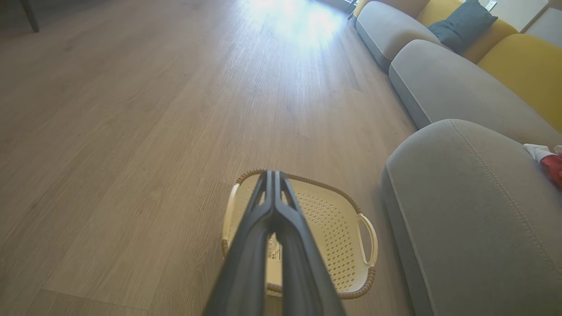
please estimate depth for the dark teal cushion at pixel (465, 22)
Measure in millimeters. 1461
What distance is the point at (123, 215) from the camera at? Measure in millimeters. 469
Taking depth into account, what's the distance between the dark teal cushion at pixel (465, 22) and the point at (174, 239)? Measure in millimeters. 2166
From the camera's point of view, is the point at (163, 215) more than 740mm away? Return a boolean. False
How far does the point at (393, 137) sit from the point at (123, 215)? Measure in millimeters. 1134
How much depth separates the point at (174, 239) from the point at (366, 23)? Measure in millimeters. 1535
